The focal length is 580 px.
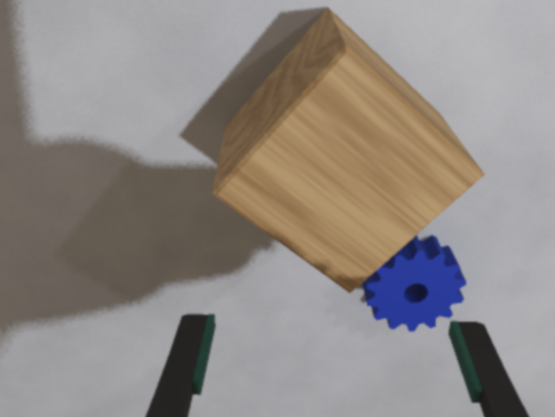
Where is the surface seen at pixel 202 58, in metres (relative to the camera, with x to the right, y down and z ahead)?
(-0.025, -0.050, 0.196)

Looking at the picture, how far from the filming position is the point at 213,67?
19.8 cm

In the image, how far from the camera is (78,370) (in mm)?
264

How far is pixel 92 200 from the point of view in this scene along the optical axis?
22.2 centimetres

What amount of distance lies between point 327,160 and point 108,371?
0.547 feet

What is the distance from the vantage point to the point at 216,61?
197mm

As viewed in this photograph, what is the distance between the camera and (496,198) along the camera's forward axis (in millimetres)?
223

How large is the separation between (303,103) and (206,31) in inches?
2.43

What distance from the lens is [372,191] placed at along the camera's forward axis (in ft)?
0.53

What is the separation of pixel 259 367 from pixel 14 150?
5.44 inches

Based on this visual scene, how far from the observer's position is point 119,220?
0.743ft

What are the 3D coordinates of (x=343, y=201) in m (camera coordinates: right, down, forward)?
(0.019, -0.002, 0.162)

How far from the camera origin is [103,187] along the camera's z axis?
219 mm

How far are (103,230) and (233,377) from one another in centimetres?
9.3
